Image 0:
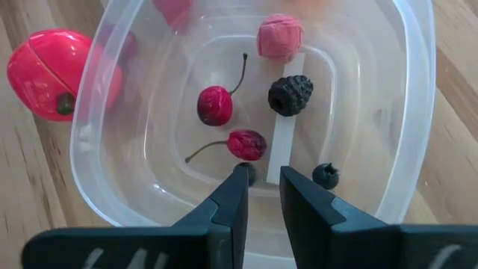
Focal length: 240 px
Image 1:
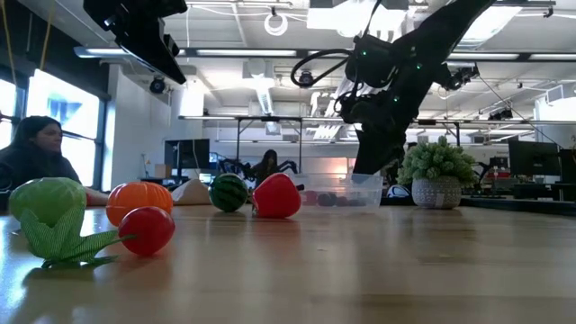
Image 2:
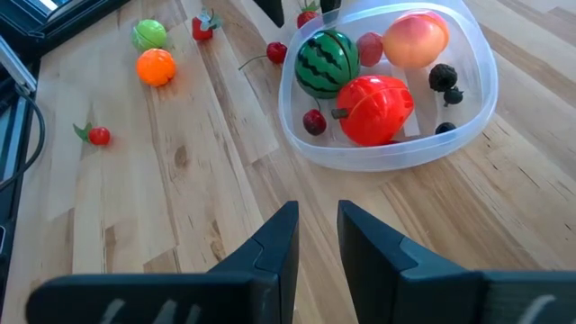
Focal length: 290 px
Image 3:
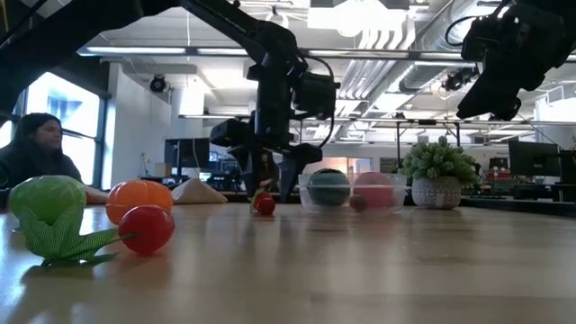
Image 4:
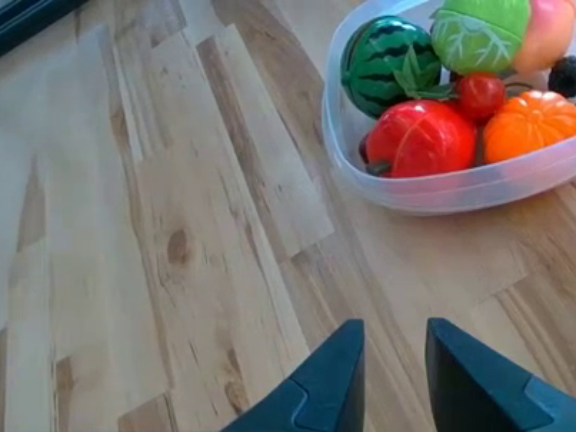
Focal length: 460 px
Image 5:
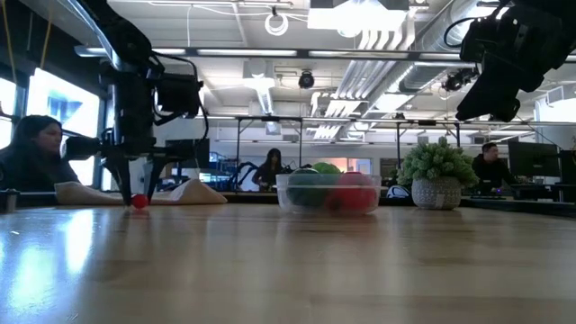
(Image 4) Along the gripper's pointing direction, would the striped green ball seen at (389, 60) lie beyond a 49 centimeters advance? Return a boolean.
False
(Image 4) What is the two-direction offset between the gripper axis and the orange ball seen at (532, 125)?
Right: 9 centimeters, then up: 4 centimeters.
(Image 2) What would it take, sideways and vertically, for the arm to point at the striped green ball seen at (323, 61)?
Right: 2 centimeters, then up: 5 centimeters.
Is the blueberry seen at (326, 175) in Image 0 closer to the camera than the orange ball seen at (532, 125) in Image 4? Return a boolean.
True
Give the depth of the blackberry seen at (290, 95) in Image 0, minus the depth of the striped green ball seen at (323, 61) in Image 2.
-13 centimeters.
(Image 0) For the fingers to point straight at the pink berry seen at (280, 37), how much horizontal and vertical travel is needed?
Right: 1 centimeter, then up: 6 centimeters.
